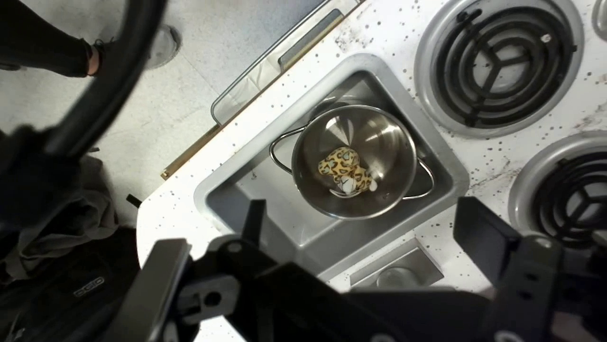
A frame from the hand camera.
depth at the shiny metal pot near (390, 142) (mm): 347
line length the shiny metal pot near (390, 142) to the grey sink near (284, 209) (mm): 155
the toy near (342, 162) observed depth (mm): 367
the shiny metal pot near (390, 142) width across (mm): 126
